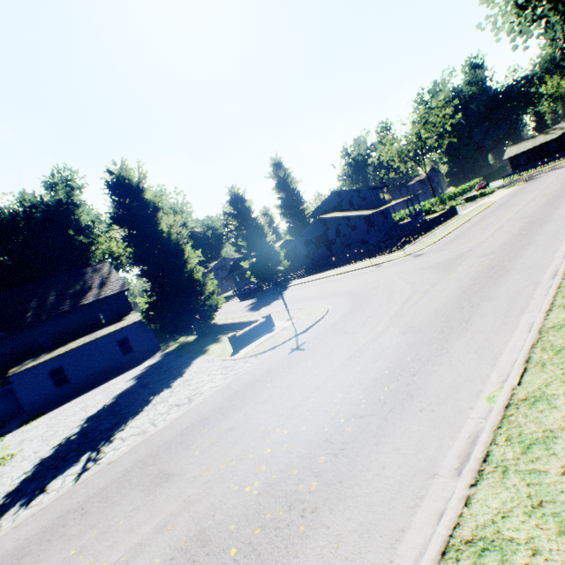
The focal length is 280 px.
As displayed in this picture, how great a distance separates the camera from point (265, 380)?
1004cm

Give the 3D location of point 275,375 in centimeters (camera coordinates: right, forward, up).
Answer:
(-24, 1012, -334)

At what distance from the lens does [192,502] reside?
5711mm

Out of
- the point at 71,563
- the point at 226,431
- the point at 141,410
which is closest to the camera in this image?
the point at 71,563

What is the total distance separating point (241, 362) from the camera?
42.9ft

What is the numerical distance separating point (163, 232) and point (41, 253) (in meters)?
22.9

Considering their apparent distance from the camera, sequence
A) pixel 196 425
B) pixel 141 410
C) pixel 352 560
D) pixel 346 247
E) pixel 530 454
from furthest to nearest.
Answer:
pixel 346 247
pixel 141 410
pixel 196 425
pixel 530 454
pixel 352 560

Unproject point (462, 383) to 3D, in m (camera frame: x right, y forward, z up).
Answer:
(3.76, 5.91, -2.11)

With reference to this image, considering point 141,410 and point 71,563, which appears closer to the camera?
point 71,563

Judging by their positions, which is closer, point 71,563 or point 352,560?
point 352,560

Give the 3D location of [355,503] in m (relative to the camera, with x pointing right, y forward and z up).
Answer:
(1.11, 4.31, -3.38)

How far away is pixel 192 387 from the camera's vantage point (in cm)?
1245

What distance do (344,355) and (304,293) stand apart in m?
15.6

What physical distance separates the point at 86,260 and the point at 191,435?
4380 centimetres

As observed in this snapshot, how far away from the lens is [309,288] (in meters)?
26.7

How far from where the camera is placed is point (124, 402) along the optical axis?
14.8m

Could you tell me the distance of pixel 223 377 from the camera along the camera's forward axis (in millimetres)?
12094

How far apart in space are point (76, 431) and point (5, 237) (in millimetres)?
38920

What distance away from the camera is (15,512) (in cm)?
815

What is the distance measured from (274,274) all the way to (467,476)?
39.1m

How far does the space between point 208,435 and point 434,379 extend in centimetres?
613

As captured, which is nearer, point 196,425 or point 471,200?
point 196,425

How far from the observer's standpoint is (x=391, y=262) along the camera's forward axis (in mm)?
22219
